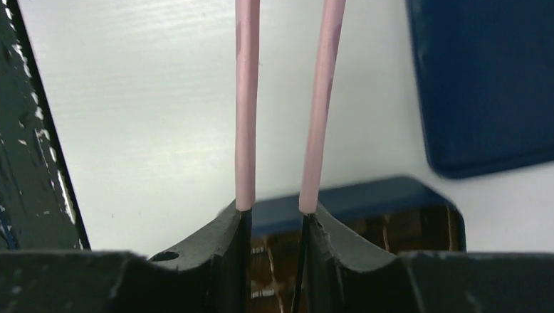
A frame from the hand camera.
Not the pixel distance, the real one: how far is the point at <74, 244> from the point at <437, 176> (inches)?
12.5
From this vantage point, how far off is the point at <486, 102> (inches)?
9.4
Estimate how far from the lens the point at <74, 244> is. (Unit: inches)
10.6
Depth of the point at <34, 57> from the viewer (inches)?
9.3
